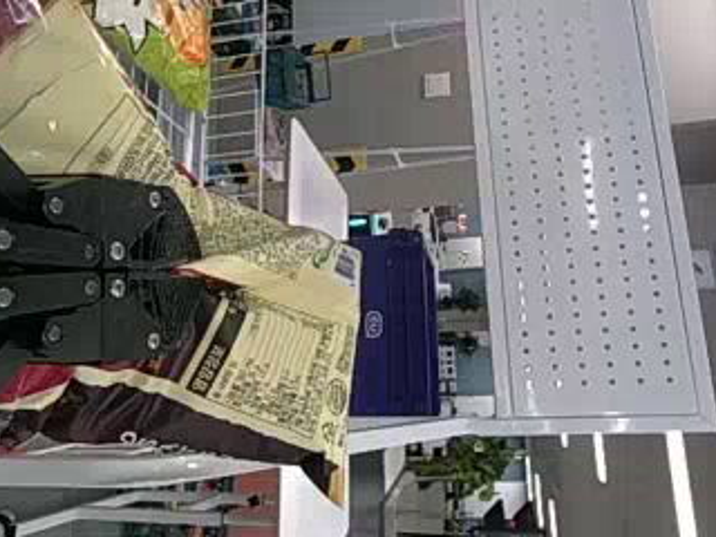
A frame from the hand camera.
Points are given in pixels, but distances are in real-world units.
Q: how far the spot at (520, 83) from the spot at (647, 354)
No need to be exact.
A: 1 foot
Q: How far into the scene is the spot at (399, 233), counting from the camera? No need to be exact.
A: 5 feet
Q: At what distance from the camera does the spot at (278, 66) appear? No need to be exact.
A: 6 feet
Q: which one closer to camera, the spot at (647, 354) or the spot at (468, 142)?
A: the spot at (647, 354)
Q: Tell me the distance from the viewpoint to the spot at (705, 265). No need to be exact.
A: 9 feet
